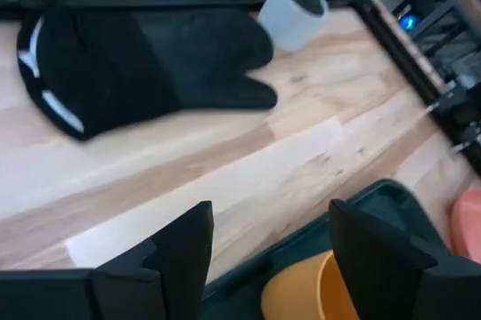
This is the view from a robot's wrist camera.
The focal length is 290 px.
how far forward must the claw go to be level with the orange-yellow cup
7.1 centimetres
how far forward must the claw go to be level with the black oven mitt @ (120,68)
21.9 centimetres
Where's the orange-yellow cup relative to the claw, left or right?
right
